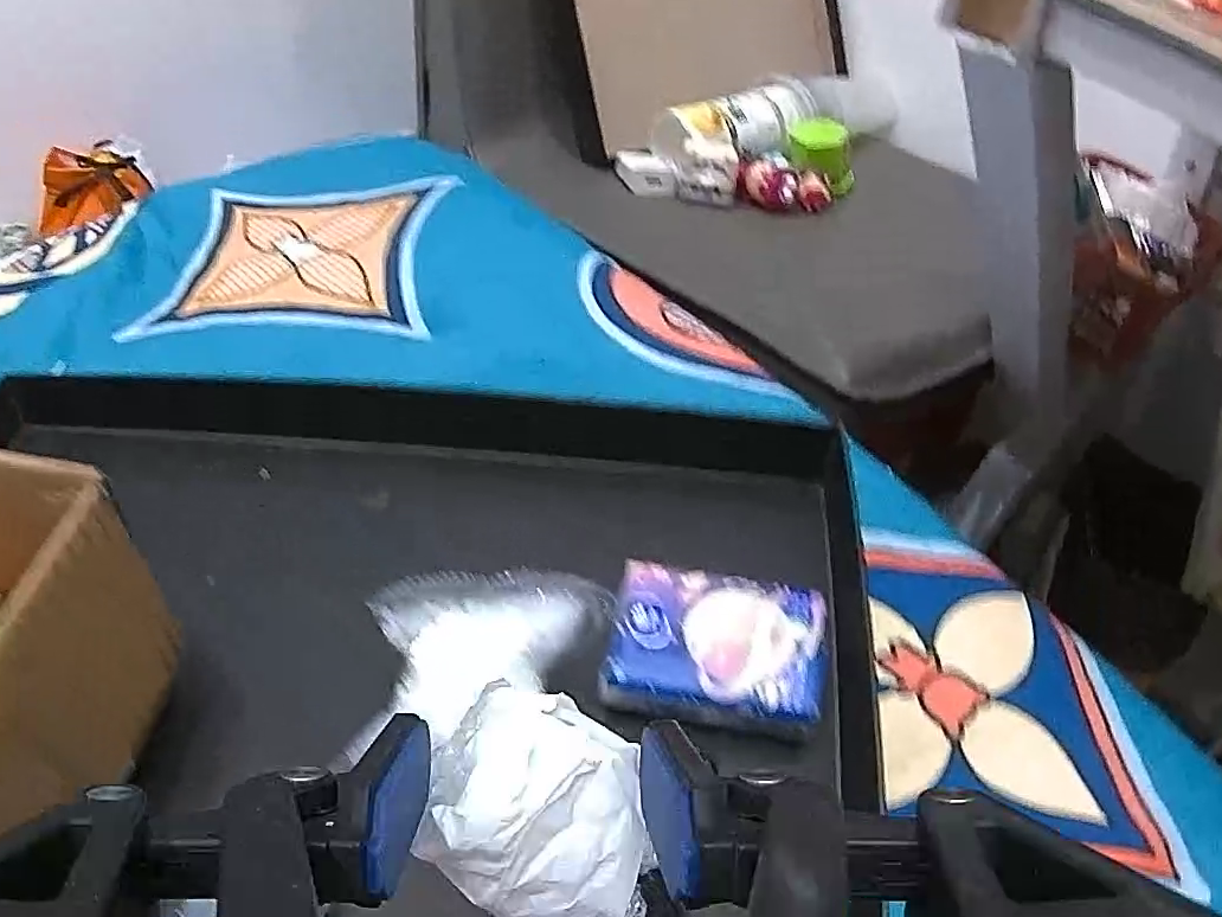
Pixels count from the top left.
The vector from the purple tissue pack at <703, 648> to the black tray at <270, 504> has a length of 185 millimetres.
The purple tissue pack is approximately 69 millimetres in width.
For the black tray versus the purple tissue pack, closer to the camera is the purple tissue pack.
